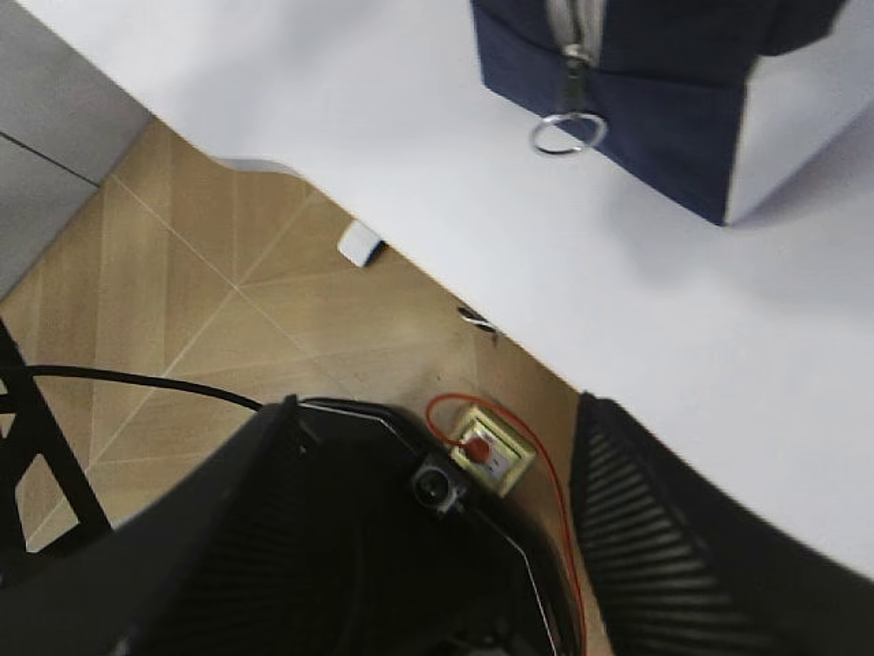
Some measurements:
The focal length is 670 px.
Operator: my fingertips and the bag at (642, 78), less than 9 cm apart?
[A] No
[B] Yes
Robot: A
